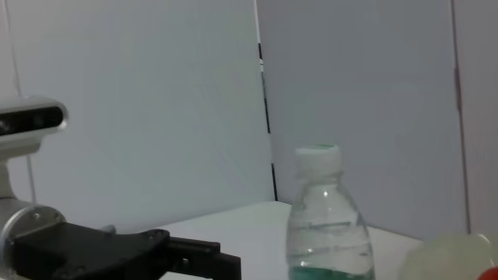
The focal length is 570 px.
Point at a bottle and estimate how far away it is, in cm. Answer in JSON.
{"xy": [329, 252], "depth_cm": 38.7}
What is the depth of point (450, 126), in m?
0.646
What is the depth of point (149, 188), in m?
0.915
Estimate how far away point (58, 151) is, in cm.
85.8
